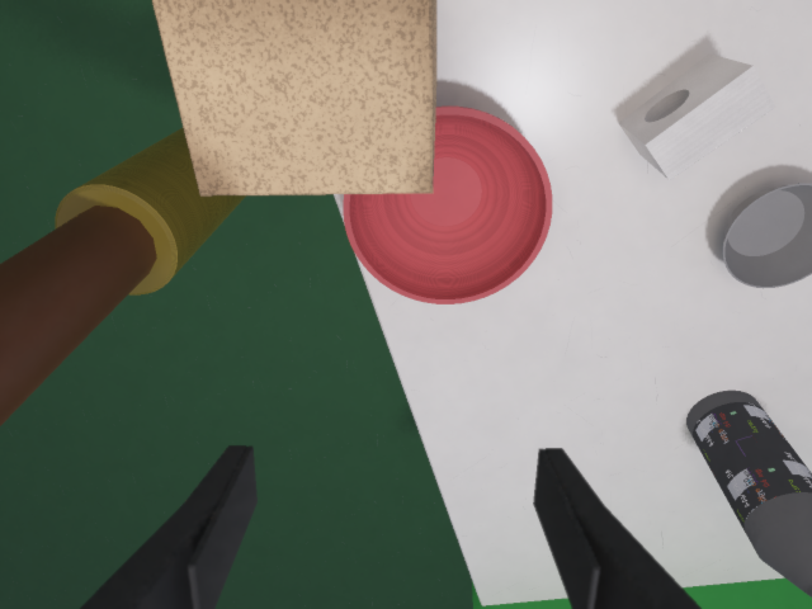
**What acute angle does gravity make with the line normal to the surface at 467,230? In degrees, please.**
30°

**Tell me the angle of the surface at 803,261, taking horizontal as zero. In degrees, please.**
64°

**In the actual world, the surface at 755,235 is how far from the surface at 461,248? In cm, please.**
20.9 cm

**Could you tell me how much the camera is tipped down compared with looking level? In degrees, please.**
58°

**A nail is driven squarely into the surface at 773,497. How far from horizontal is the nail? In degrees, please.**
1°

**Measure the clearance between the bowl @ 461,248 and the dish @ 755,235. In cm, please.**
12.3 cm

